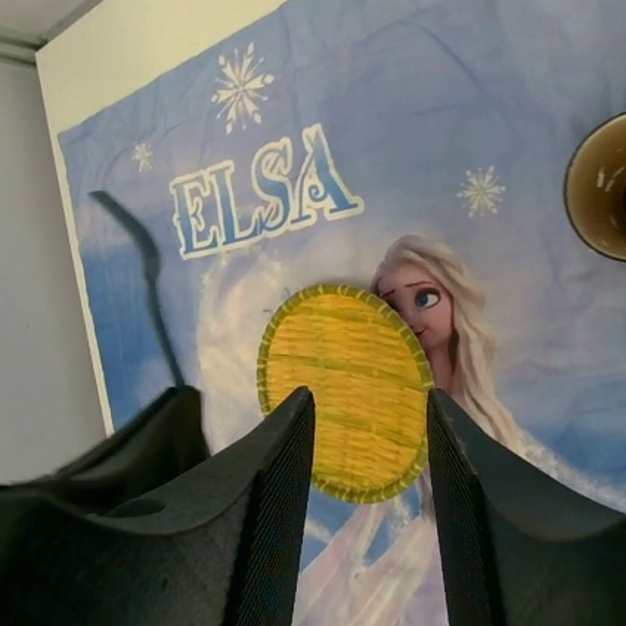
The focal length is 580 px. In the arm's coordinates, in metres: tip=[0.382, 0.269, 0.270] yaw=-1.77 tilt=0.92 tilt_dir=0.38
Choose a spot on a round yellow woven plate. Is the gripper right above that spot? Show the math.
Round yellow woven plate: at (335, 340)
Going straight down, the gripper lands at: (611, 316)
Error right in the image ~ -0.211 m
Error up in the image ~ -0.035 m
Image right, in the arm's axes = (cos(yaw), sin(yaw)) = (cos(-1.77), sin(-1.77)) = (-0.198, -0.980)
Image up, in the arm's axes = (-sin(yaw), cos(yaw)) = (0.980, -0.198)
Move = error right * image right + error up * image up = -0.211 * (-0.198, -0.980) + (-0.035) * (0.980, -0.198) = (0.007, 0.214) m
New position = tip + move = (0.382, 0.269) + (0.007, 0.214) = (0.389, 0.483) m
Distance to move = sqrt(0.007**2 + 0.214**2) = 0.214 m
Lined up (within 0.02 m)? 0.214 >= 0.02, so no
